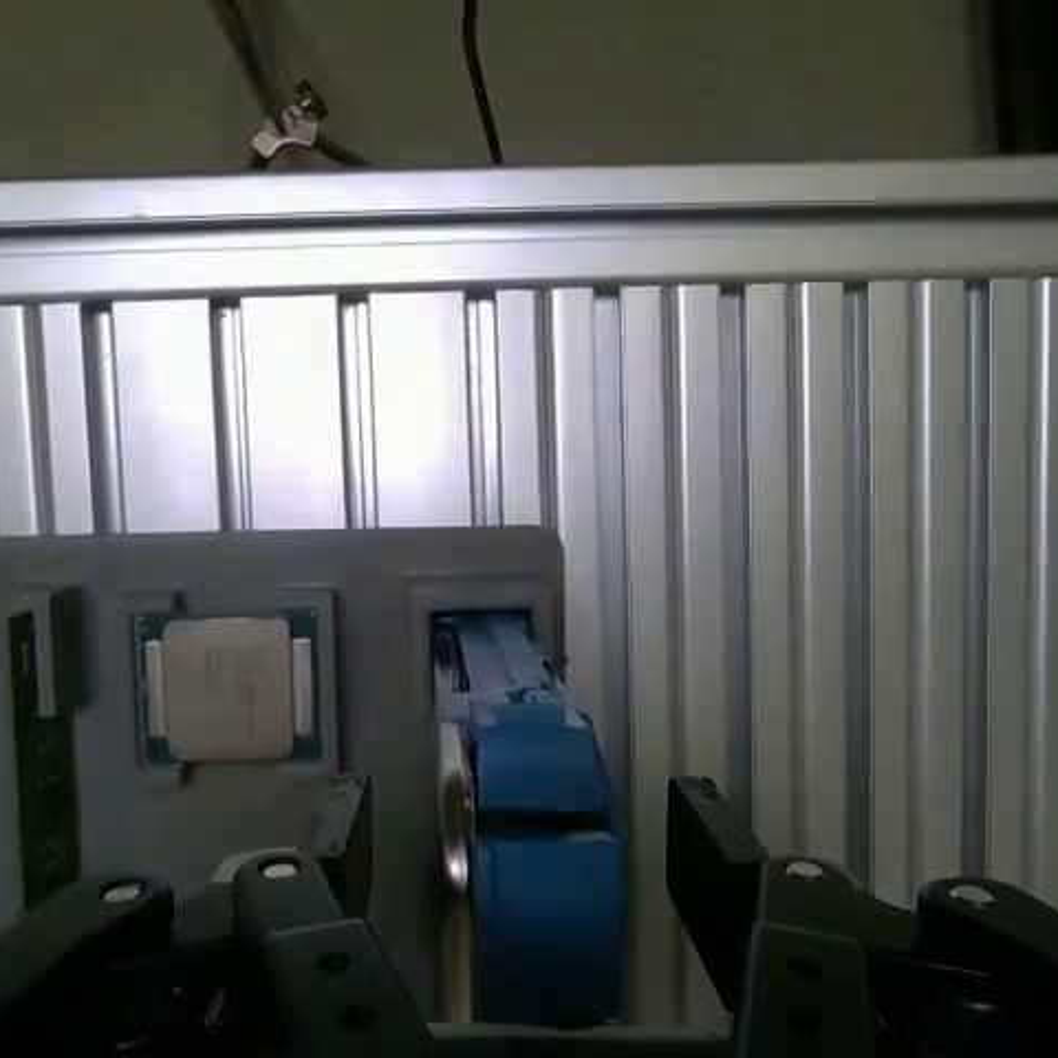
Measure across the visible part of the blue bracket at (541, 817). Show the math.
Actual size ≈ 2.0 cm
Edges: (475, 825), (615, 809)
Apparent size = √((615 − 475)² + (825 − 809)²) = 141 px
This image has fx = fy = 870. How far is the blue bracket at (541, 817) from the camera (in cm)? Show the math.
Distance from the camera = focal length × actual size / apparent size = 870 × 2.0 / 141 = 12.3 cm
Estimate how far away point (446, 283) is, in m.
0.260
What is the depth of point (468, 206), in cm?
25.6
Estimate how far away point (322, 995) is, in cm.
7.9
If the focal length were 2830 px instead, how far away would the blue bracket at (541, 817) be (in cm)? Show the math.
Distance from the camera = focal length × actual size / apparent size = 2830 × 2.0 / 141 = 40.1 cm
